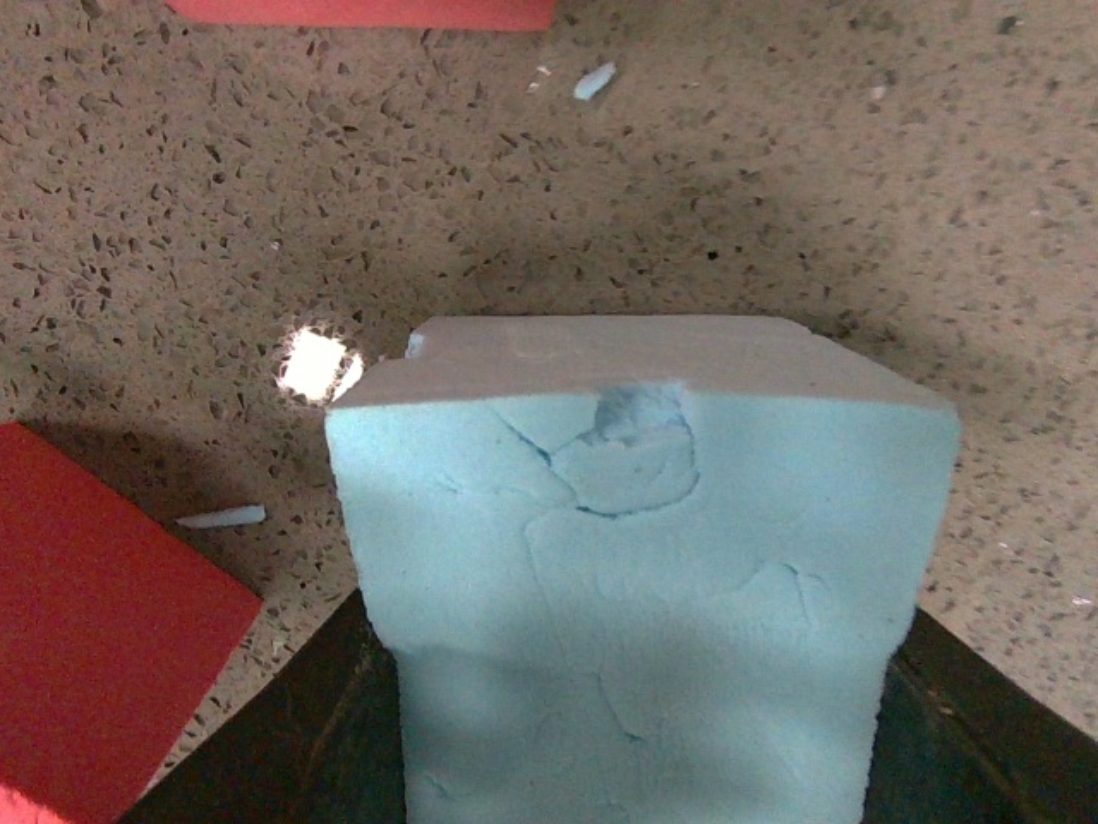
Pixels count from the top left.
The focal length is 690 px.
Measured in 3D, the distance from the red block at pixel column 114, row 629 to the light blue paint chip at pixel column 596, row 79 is 11.8 cm.
